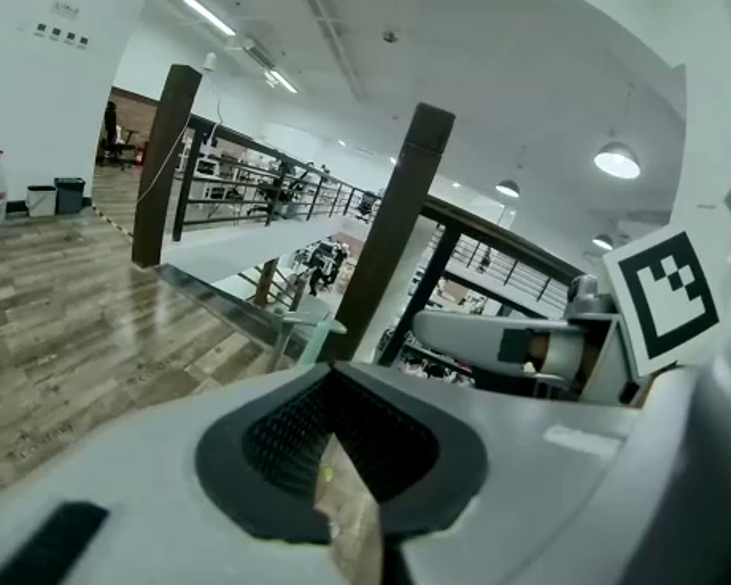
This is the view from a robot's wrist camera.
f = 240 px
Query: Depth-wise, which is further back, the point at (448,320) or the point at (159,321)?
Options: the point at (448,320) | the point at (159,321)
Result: the point at (159,321)
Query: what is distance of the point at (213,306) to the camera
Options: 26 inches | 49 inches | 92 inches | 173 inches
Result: 49 inches
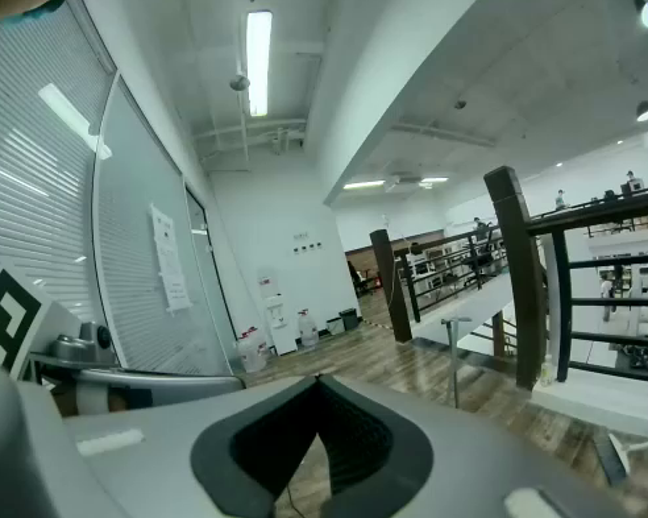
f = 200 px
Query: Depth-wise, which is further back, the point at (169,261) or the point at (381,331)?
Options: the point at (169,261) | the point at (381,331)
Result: the point at (381,331)
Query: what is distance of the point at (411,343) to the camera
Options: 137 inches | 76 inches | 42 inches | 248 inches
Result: 76 inches
